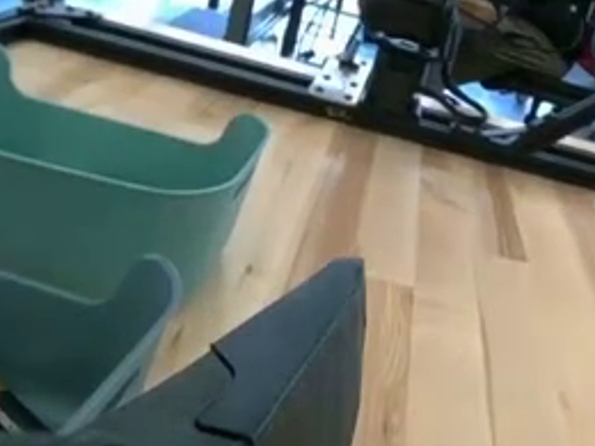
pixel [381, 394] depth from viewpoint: 0.339m.
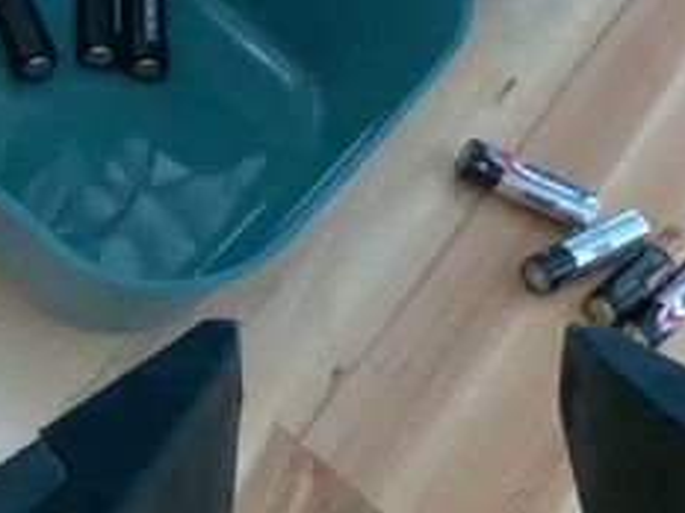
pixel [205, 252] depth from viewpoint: 0.281m.
